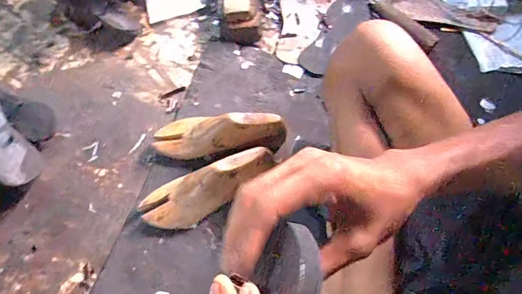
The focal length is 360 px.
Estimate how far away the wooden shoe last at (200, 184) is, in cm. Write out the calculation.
Edges: (143, 220), (273, 155)
Real size: about 23.1 cm
Size in pixels = sqrt((273 - 143)^2 + (220 - 155)^2) = 145 px
Distance from the camera = focal length * real size / size in pixels = 360 * 23.1 / 145 = 57.4 cm
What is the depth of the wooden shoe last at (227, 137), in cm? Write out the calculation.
Edges: (152, 143), (287, 131)
Real size: about 22.9 cm
Size in pixels = sqrt((287 - 152)^2 + (143 - 131)^2) = 136 px
Distance from the camera = focal length * real size / size in pixels = 360 * 22.9 / 136 = 60.6 cm
